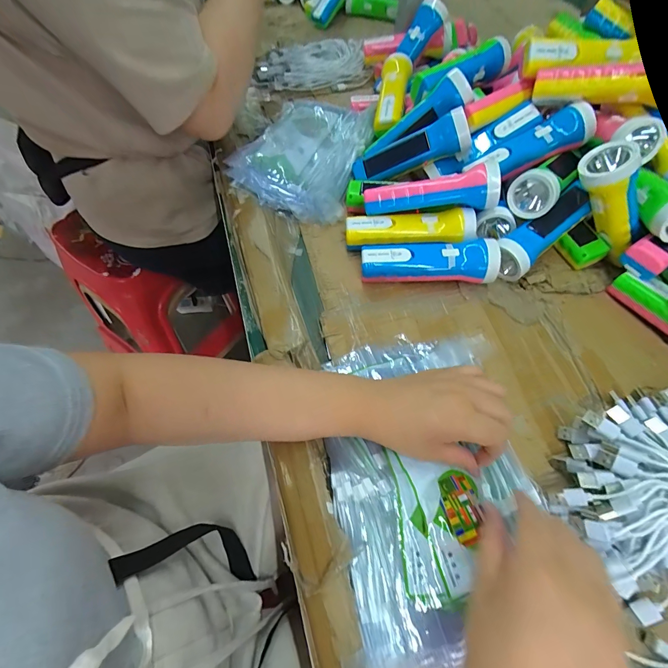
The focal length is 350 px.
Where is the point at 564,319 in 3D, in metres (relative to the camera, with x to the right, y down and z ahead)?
(0.280, -0.017, 0.429)

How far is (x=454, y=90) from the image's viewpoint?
0.483 meters

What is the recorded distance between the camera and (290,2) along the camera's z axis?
101.6cm

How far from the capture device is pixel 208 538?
0.373 meters

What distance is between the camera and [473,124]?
48.6cm

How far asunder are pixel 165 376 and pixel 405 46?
0.715 metres

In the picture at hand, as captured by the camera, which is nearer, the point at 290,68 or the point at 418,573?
the point at 418,573

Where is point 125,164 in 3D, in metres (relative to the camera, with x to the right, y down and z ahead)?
(-0.330, -0.267, 0.559)

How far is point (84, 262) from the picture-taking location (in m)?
0.764

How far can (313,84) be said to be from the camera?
71.8 centimetres

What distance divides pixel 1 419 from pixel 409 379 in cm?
27.8

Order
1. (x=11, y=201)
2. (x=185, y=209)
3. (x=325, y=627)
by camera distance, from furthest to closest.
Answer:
(x=11, y=201), (x=185, y=209), (x=325, y=627)

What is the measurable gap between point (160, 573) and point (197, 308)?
1.156 meters

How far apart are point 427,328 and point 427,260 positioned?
3.17 inches

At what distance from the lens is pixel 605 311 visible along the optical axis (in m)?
0.438

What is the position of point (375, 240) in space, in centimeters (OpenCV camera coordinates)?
(5.2, -11.9, 45.0)

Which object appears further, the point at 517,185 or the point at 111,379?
the point at 517,185

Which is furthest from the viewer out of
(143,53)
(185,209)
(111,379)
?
(185,209)

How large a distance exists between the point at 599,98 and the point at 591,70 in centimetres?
3.5

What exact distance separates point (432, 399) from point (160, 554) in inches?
10.77

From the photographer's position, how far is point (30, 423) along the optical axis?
8.50 inches

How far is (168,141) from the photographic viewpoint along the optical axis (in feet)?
1.757

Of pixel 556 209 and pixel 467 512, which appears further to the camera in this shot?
pixel 556 209
